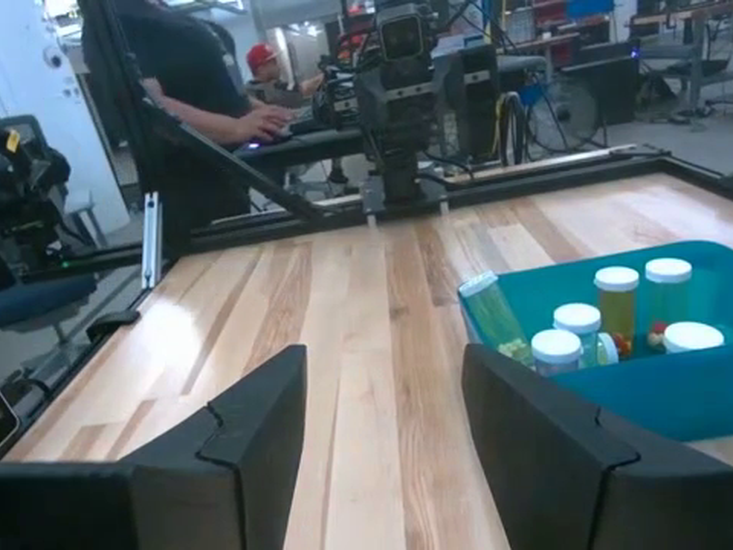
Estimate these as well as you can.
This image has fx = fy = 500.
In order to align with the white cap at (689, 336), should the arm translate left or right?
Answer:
Right
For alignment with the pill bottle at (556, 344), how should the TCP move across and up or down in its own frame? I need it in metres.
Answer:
Right 0.110 m, down 0.077 m
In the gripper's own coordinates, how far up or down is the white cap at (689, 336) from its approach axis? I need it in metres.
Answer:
Down 0.066 m
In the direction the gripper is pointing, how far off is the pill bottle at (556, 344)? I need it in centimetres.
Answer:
15.2 cm
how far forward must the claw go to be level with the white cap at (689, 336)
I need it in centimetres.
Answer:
14.0 cm
